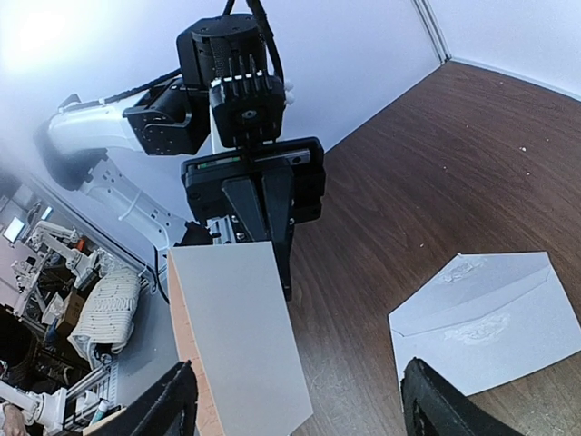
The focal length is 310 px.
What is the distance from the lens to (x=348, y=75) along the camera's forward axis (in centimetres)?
67.6

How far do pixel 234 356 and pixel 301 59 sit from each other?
64.5 centimetres

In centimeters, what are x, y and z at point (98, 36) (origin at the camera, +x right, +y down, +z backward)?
(-39.8, -36.3, -46.3)

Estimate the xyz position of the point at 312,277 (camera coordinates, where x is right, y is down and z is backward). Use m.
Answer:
(0.029, 0.100, -0.495)

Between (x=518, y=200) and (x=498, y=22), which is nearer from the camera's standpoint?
(x=518, y=200)

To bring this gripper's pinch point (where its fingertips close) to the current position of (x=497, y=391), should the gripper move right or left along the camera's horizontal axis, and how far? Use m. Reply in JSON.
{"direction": "right", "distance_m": 0.210}

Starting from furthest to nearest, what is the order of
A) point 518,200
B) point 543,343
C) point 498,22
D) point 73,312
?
point 73,312
point 498,22
point 518,200
point 543,343

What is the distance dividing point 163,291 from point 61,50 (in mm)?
627

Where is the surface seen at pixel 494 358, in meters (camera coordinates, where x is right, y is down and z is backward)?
(0.216, 0.154, -0.262)

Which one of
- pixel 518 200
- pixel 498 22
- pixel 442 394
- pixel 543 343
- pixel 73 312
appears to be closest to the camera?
pixel 442 394

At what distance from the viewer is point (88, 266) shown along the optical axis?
3.816ft

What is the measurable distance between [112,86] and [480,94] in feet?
2.50

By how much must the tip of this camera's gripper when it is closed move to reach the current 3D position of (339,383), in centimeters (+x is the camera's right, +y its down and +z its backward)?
(5.6, 16.0, -26.0)

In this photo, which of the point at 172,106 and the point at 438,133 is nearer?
the point at 172,106

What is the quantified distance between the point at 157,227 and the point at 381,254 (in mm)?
360

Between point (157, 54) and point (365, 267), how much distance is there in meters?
0.57

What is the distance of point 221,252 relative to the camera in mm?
147

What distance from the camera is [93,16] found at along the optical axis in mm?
437

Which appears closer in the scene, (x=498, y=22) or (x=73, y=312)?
(x=498, y=22)

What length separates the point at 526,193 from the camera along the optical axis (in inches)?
13.74

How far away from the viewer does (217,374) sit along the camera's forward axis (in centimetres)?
12.2

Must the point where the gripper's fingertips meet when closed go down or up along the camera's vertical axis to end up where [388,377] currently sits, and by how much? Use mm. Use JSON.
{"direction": "down", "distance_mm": 138}

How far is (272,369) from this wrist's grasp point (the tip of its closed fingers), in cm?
5.7

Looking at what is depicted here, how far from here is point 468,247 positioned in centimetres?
36.4

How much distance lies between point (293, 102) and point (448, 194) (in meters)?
0.41

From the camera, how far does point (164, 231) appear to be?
48.4cm

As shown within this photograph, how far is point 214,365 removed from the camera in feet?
0.41
